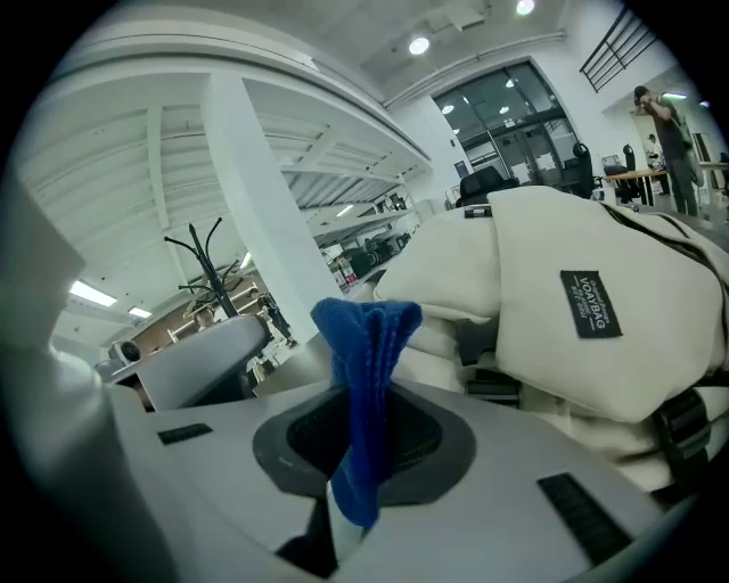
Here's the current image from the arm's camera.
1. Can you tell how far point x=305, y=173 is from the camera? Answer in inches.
36.9 in.
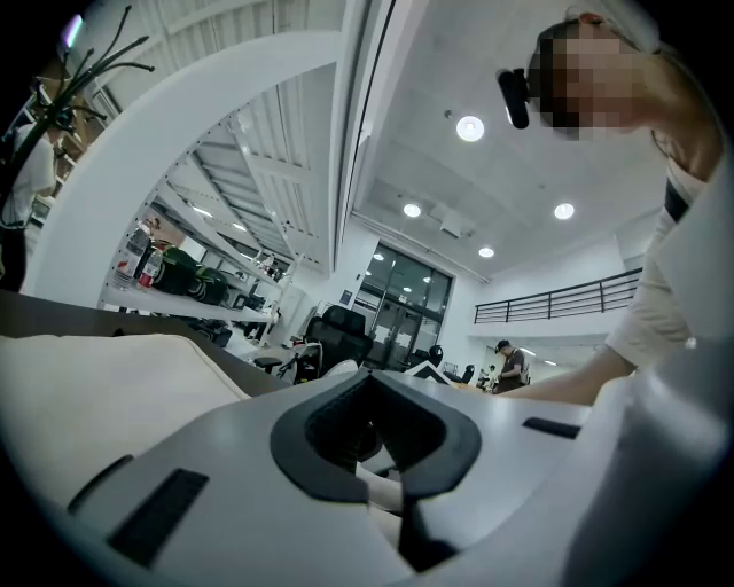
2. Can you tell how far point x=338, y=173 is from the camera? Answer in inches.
75.9 in.
